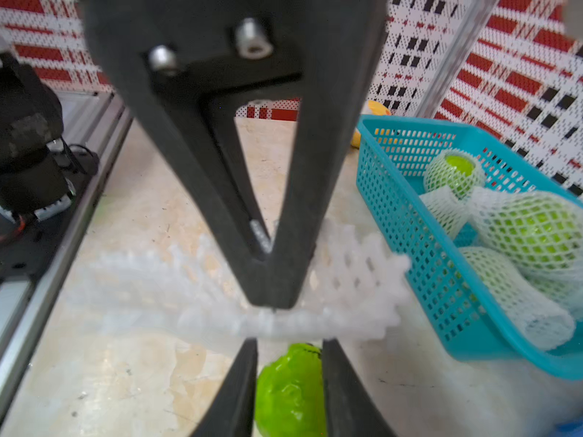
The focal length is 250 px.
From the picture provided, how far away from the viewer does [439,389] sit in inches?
9.71

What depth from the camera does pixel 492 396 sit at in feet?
0.824

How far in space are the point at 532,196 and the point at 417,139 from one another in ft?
0.665

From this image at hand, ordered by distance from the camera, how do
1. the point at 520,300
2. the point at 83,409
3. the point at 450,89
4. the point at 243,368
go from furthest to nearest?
the point at 450,89 → the point at 520,300 → the point at 83,409 → the point at 243,368

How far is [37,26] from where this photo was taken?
0.388 m

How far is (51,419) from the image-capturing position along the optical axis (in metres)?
0.180

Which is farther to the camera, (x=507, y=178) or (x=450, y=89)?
(x=450, y=89)

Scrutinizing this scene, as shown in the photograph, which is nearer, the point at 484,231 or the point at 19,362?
the point at 19,362

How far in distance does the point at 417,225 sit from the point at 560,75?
0.451m

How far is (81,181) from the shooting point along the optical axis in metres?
0.319

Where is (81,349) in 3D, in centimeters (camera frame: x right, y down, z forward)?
(-18.5, 10.7, 21.1)

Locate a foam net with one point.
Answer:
(348,264)

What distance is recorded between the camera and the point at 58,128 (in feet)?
0.777

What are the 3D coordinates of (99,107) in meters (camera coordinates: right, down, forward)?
(-0.364, -0.197, 0.450)

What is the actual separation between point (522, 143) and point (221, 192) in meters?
0.681

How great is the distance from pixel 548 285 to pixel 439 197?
6.12 inches

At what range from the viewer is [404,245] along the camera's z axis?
317mm

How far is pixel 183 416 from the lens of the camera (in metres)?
0.196
